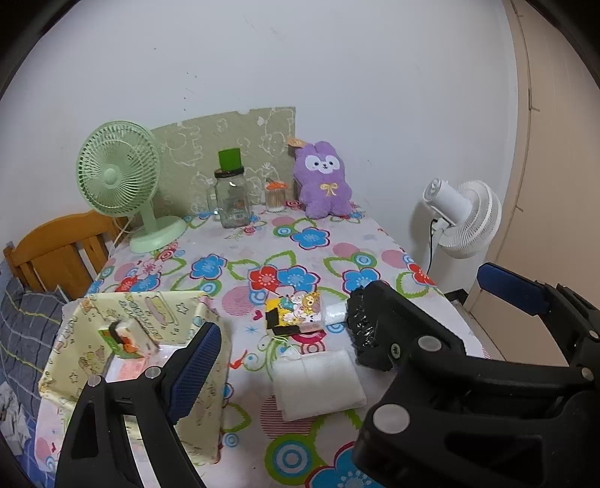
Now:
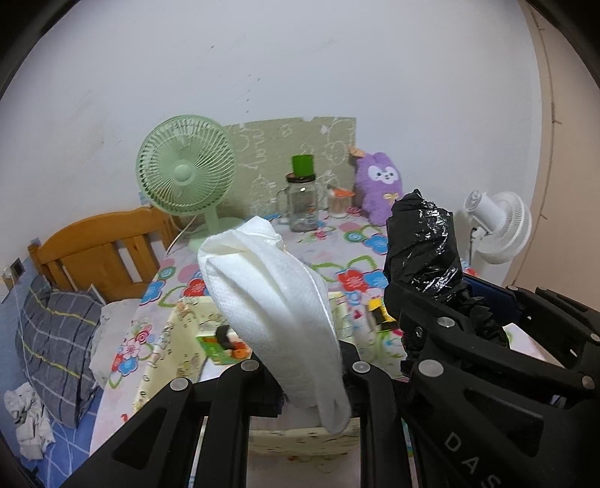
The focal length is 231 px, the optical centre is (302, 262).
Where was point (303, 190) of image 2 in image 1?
[232, 184]
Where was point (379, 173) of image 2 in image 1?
[316, 162]
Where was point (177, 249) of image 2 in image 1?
[120, 248]
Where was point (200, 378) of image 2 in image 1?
[106, 370]
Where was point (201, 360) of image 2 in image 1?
[107, 352]
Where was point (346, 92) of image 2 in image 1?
[285, 81]
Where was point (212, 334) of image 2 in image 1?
[107, 328]
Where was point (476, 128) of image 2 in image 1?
[438, 113]
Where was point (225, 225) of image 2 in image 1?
[161, 225]
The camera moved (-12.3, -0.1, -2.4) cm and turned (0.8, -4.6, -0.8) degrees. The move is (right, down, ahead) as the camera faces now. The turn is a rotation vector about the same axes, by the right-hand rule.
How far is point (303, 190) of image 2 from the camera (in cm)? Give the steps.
In image 1: (232, 184)
Lens distortion: too large to triangulate
Depth by eye ~ 51.9 cm
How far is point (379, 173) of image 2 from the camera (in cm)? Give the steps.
In image 1: (316, 162)
Lens distortion: too large to triangulate
Depth by eye ~ 56.5 cm
